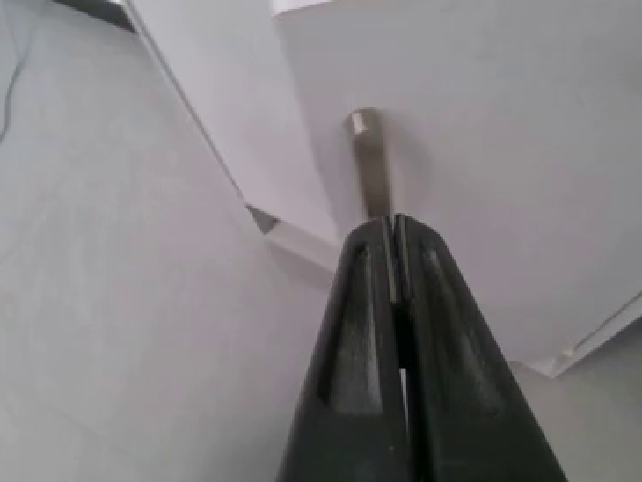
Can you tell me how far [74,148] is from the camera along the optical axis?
1.273 metres

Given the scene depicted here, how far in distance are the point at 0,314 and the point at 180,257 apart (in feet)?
1.288

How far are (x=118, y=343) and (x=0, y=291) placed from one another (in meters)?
0.297

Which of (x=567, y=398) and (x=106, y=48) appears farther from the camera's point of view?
(x=106, y=48)

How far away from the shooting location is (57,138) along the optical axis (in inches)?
50.92

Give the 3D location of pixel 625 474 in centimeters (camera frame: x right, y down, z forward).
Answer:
(46.4, 35.6, 83.6)

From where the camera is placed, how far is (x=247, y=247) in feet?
3.632

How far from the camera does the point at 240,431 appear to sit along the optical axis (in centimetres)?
101.1

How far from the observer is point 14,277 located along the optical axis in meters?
1.206

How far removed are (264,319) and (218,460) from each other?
25.8 centimetres

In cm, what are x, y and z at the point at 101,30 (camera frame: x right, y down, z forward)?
(-50.0, -47.9, 136.3)

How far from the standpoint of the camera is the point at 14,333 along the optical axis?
1165mm

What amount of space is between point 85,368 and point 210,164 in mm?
463

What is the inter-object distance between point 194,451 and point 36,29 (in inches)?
41.51

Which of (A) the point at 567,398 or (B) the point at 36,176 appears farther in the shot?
(B) the point at 36,176

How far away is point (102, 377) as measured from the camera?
1.096 meters

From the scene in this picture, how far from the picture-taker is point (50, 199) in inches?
48.98

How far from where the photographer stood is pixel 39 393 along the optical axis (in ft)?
3.642

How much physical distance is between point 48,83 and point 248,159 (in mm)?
798

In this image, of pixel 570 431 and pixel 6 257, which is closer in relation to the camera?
pixel 570 431

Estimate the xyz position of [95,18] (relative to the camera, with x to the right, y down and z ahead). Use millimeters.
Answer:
(-517, -512, 1378)
